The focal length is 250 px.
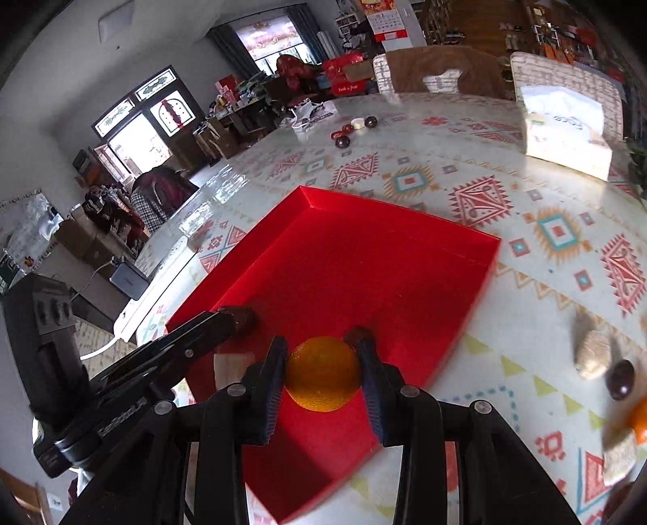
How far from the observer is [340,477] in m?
0.119

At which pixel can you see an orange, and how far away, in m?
(324, 374), 0.095 m

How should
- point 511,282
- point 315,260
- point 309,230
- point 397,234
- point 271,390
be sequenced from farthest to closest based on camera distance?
point 309,230 → point 315,260 → point 397,234 → point 511,282 → point 271,390

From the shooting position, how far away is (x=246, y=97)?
283.9cm

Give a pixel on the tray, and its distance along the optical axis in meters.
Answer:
(364, 263), 0.217 meters

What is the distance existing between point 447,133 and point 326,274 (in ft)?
1.027

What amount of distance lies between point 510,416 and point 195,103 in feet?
18.518

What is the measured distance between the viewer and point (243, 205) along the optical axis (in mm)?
411

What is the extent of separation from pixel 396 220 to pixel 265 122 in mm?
3846

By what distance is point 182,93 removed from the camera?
10.863 ft

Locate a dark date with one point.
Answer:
(621, 378)

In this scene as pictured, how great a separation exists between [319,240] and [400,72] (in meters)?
0.797

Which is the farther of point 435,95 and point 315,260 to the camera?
point 435,95

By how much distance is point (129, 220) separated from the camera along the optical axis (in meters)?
2.580

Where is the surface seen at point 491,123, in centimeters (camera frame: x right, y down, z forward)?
(29.5, -26.8, 28.6)

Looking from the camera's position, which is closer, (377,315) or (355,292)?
(377,315)

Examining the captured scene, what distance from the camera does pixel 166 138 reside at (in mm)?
3556

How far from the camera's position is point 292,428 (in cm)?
15.3

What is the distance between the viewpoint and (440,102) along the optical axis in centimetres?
40.4

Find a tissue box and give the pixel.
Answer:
[566,137]

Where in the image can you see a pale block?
(619, 456)

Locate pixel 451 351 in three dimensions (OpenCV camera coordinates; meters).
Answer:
(0.088, 0.049, 0.144)
